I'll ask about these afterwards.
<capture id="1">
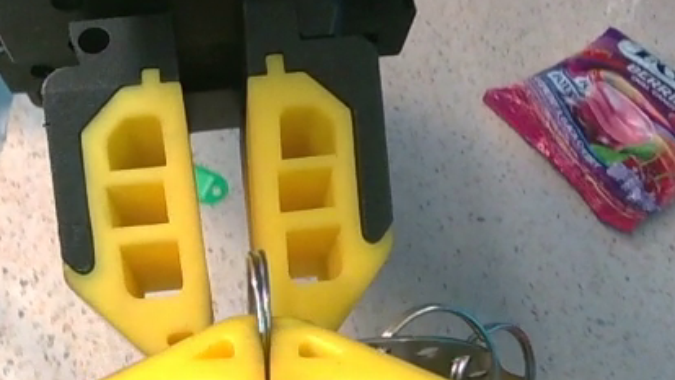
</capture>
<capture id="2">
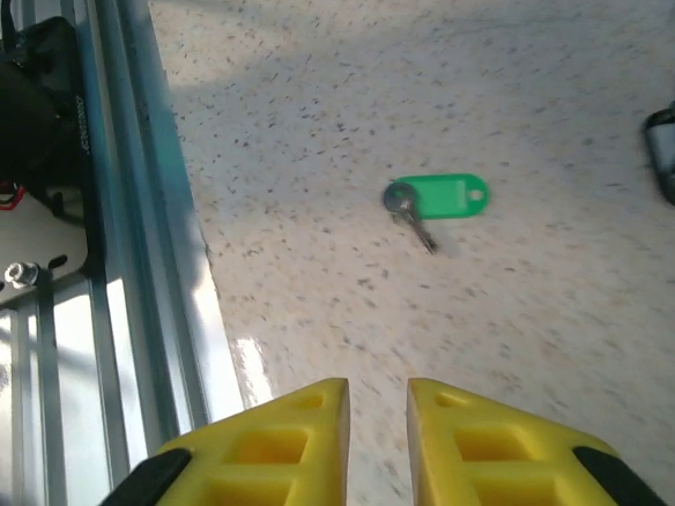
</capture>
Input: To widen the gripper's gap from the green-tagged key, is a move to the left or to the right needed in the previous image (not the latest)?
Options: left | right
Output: right
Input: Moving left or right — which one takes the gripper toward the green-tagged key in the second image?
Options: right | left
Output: right
